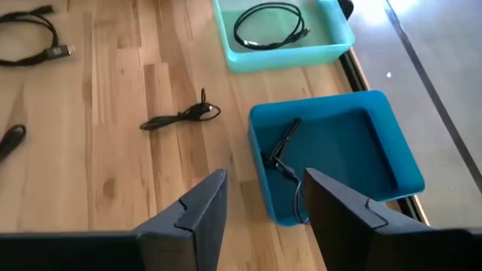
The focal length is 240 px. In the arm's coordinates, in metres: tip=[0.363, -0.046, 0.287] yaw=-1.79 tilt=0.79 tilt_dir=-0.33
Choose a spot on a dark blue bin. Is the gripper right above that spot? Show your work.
Dark blue bin: pixel (353, 150)
Where the gripper would land: (230, 226)
Offset right in the image ~ 0.228 m
Offset up in the image ~ 0.137 m
Image right, in the arm's axes = (cos(yaw), sin(yaw)) = (cos(-1.79), sin(-1.79)) = (-0.217, -0.976)
Image up, in the arm's axes = (-sin(yaw), cos(yaw)) = (0.976, -0.217)
Move = offset right * image right + offset up * image up = 0.228 * (-0.217, -0.976) + 0.137 * (0.976, -0.217) = (0.084, -0.252) m
New position = tip + move = (0.363, -0.046) + (0.084, -0.252) = (0.447, -0.298) m
Length of the move = sqrt(0.084**2 + (-0.252)**2) = 0.266 m
Lined up (within 0.02 m)? 0.266 >= 0.02, so no
